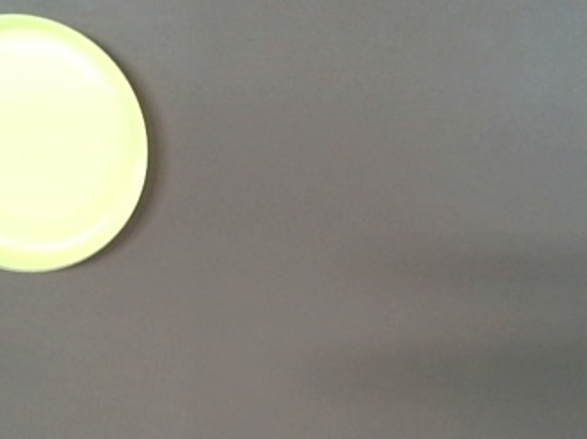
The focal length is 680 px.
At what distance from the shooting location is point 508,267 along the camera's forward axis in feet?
1.759

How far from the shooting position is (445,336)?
54.2 centimetres

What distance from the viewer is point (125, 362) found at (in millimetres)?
534

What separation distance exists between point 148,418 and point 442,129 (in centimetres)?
32.5

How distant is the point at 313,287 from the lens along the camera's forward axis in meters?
0.531

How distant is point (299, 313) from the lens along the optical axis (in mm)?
534

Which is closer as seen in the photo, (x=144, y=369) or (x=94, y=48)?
(x=94, y=48)

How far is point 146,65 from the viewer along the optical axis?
0.500 meters

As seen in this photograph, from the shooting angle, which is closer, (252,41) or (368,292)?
(252,41)

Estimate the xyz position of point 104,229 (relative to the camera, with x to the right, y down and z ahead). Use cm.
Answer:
(-14.2, 0.8, 50.5)

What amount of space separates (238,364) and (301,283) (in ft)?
0.274

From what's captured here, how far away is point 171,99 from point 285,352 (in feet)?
0.703

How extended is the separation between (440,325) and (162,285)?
0.725 ft

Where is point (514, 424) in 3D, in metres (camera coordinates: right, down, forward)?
(0.180, 0.168, 0.557)

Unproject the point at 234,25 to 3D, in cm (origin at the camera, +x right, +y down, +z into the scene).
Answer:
(-4.3, -13.9, 49.9)

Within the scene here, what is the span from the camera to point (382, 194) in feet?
1.715

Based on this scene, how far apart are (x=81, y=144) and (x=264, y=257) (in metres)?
0.161

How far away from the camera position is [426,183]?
52.3 centimetres

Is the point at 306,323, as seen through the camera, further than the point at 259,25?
Yes

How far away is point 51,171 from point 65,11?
11.5 cm

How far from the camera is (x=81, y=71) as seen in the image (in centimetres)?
49.2
